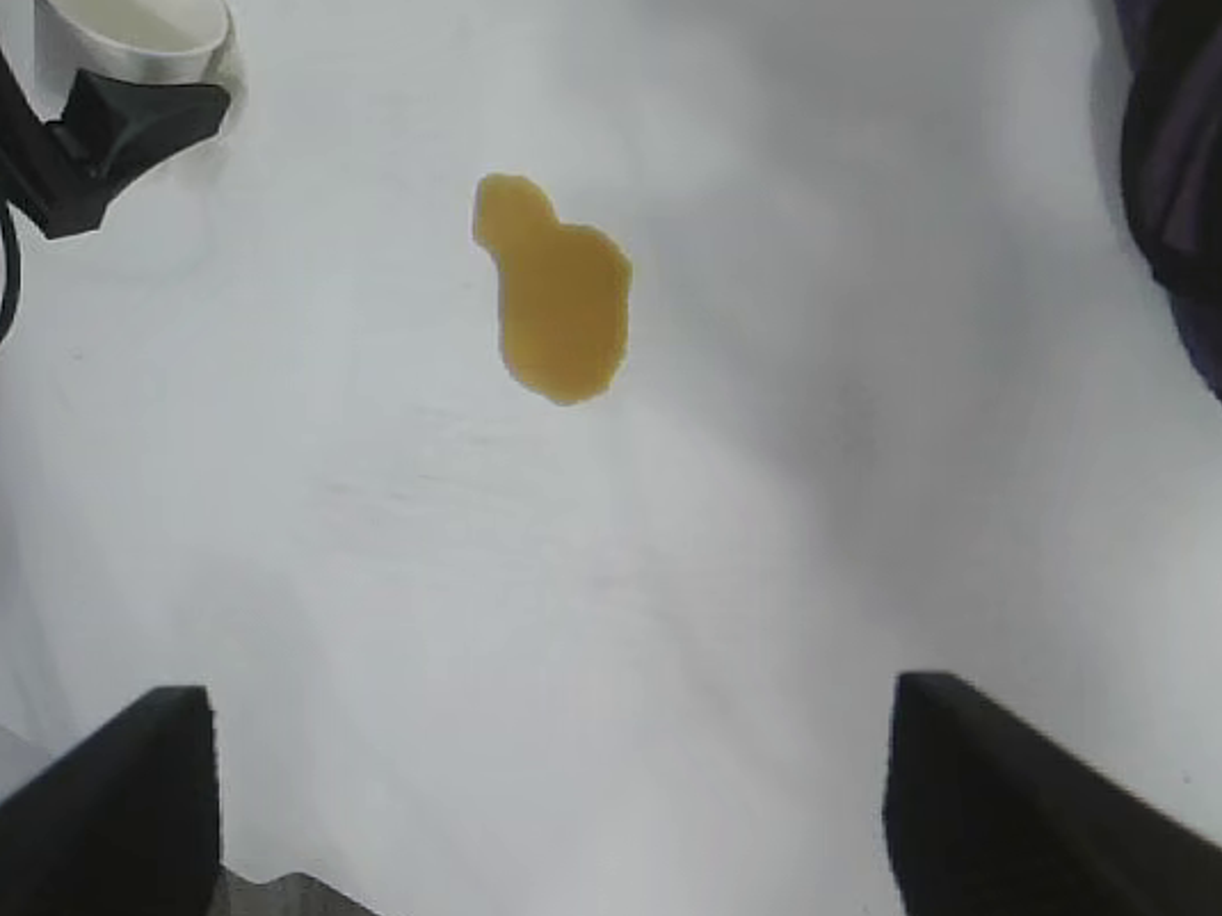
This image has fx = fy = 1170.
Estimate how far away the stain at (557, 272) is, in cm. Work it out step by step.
Real span ≈ 6.7 cm
Opposite edges: (537, 187), (588, 398)
Span in the image = √((588 - 537)² + (398 - 187)²) = 217 px
Distance from the camera = focal length · real span / span in the image = 1170 · 6.7 / 217 = 36.1 cm
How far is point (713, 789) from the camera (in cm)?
34.6
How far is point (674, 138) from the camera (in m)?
0.32
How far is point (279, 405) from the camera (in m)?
0.46
